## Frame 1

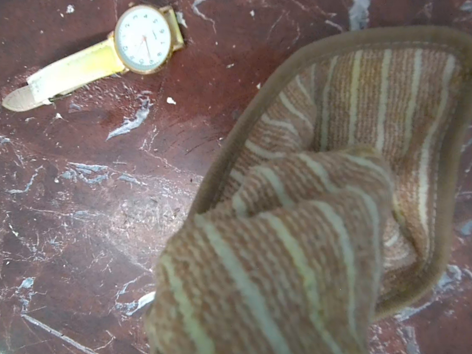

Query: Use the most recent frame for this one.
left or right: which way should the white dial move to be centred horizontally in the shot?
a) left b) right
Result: b
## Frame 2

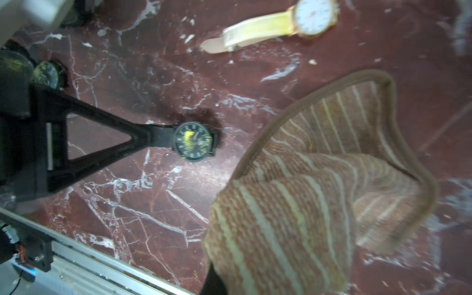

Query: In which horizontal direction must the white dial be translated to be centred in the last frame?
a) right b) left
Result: b
